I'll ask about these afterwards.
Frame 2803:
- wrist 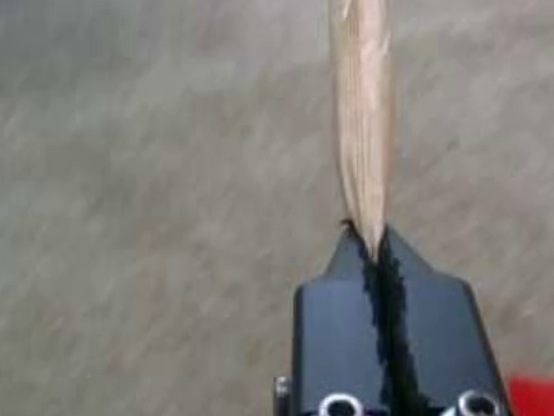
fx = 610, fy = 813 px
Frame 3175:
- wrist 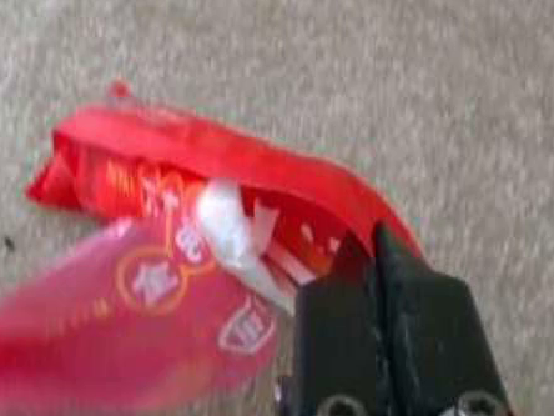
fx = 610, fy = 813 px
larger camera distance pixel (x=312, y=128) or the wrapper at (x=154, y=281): Pixel (x=312, y=128)
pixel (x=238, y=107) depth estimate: 0.298 m
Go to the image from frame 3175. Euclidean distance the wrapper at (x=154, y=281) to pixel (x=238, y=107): 0.131 m
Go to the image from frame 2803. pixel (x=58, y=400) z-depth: 0.250 m
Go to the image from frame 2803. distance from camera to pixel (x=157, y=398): 0.253 m
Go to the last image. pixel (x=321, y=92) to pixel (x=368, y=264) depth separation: 0.167 m
